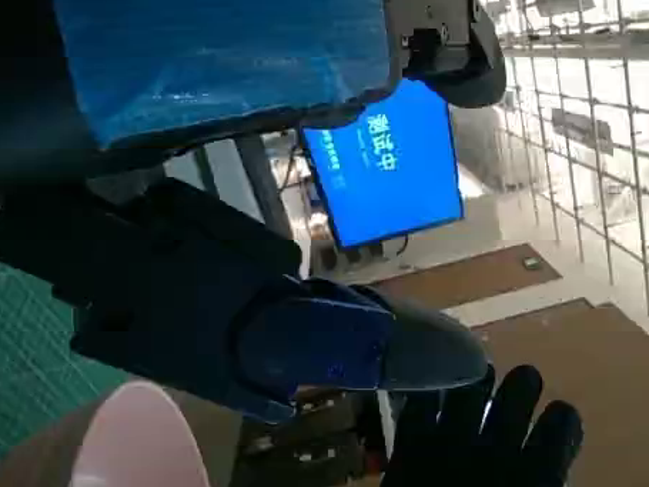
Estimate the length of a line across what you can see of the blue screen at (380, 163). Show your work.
Physical size ~ 34.0 cm
Edge pixels: (314, 182), (452, 144)
Size in the image = sqrt((452 - 314)**2 + (182 - 144)**2) = 143 px
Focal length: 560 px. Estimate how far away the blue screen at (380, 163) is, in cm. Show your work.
Depth = focal length * physical size / size in the image = 560 * 34.0 / 143 = 133.1 cm
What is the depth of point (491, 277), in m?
4.499
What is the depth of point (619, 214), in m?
4.226
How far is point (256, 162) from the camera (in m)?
1.200
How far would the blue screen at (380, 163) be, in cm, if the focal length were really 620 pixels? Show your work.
Depth = focal length * physical size / size in the image = 620 * 34.0 / 143 = 147.4 cm
